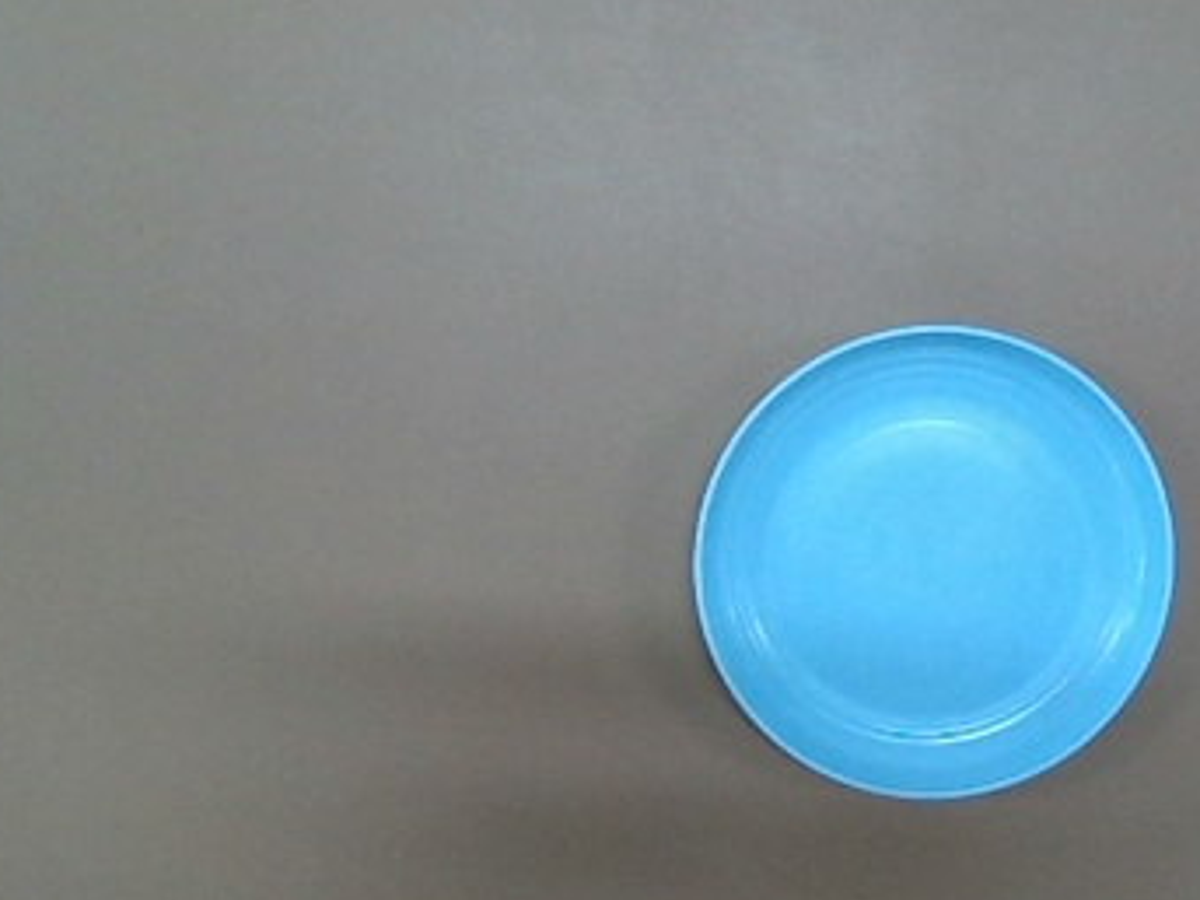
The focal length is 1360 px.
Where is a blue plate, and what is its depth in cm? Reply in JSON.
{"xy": [935, 530], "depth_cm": 57.5}
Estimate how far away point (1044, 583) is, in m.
0.577
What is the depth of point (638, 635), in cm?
58.7
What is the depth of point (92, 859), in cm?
59.5
